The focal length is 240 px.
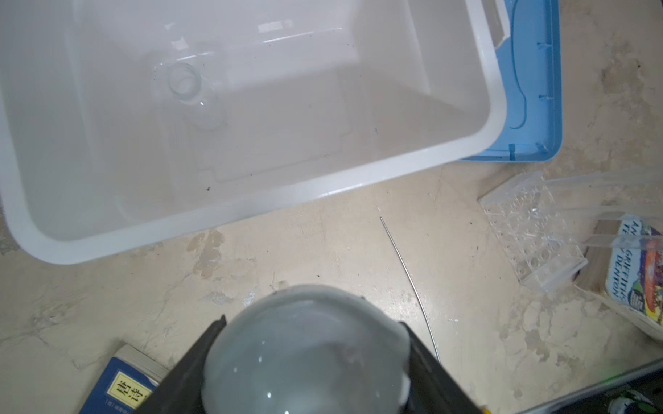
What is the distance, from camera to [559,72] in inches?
14.96

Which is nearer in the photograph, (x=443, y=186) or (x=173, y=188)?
(x=173, y=188)

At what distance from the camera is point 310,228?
328mm

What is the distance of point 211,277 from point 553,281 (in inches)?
18.93

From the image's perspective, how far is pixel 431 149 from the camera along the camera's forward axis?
0.17m

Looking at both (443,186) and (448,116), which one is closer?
(448,116)

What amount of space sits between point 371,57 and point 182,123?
0.25 metres

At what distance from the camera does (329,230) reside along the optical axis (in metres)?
0.33

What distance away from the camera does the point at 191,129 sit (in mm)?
296

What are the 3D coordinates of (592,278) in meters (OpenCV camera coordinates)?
(0.368, 0.093, 0.384)

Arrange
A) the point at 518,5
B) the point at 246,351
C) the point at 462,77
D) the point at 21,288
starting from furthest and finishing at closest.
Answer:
the point at 518,5 → the point at 21,288 → the point at 462,77 → the point at 246,351

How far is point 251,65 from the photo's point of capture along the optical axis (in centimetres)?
31.0

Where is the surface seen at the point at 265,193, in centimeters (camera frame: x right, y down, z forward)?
(-4.3, -0.8, 15.1)

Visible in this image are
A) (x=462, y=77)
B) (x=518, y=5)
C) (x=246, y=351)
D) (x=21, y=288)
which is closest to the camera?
(x=246, y=351)

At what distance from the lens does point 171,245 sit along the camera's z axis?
0.974 feet

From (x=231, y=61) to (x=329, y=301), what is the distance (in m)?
0.34

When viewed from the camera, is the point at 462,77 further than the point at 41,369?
No

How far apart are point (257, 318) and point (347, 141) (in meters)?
0.29

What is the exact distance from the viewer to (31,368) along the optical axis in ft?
0.88

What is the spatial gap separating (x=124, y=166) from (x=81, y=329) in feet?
0.73

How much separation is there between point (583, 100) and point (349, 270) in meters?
0.44

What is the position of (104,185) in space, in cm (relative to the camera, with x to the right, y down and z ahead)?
(-18.4, -1.6, 18.1)

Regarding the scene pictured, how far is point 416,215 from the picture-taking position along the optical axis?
0.36 metres
